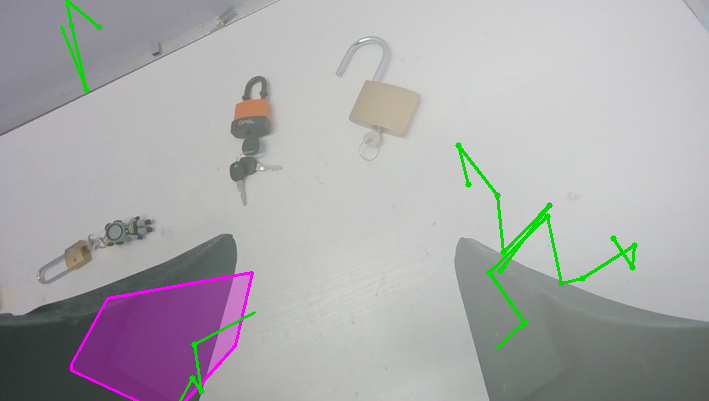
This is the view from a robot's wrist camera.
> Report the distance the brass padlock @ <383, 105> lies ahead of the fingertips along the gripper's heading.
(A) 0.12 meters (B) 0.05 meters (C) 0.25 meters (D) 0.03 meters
(C) 0.25 meters
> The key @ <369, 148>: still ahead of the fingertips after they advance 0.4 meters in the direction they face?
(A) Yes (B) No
(B) No
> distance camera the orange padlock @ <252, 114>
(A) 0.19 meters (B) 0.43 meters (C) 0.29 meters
(B) 0.43 meters
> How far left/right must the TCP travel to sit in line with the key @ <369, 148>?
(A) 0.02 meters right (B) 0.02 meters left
(A) 0.02 meters right
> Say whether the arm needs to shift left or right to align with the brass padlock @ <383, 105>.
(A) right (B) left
(A) right
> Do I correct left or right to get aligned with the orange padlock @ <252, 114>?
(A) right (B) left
(B) left
